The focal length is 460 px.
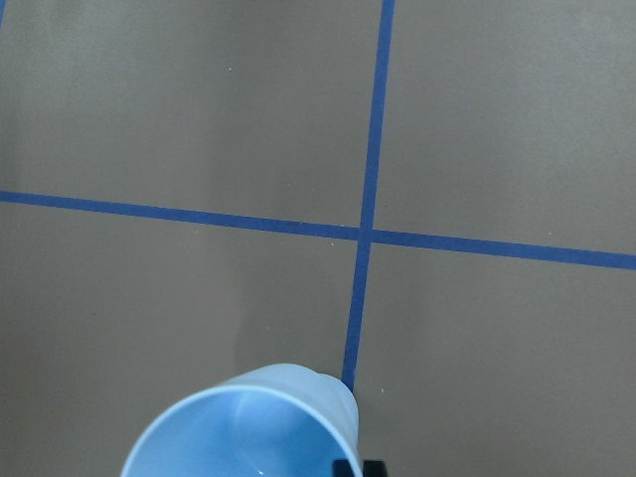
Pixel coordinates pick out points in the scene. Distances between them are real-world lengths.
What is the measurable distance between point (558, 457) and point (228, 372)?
0.797 feet

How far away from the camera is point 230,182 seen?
38.3 centimetres

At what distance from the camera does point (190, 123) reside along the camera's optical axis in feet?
1.305

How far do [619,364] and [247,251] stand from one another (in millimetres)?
276

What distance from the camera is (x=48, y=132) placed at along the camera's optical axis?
17.00 inches

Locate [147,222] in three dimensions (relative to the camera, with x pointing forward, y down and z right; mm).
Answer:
(396, -13, -148)

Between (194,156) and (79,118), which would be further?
(79,118)

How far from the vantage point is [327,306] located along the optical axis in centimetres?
35.2

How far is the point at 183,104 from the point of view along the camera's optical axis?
40.2 cm

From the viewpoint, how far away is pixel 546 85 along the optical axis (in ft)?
1.092

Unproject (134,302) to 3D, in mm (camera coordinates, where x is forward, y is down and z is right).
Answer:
(391, 56, -156)

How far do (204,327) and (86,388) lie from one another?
0.395 feet

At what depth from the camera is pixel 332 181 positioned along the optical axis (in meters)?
0.362

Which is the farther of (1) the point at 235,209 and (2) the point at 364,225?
(1) the point at 235,209

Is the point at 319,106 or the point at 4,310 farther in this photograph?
the point at 4,310

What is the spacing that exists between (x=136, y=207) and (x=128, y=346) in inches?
4.70

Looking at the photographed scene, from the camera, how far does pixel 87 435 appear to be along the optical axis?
1.268ft

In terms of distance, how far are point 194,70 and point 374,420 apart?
0.326 m

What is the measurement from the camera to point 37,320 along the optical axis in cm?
41.1

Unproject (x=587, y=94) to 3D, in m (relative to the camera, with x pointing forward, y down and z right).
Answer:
(0.326, -0.101, 0.192)

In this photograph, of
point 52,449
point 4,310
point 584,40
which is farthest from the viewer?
point 4,310

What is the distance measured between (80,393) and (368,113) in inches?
13.27

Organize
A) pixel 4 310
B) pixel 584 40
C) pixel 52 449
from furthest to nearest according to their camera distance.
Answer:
pixel 4 310 → pixel 52 449 → pixel 584 40
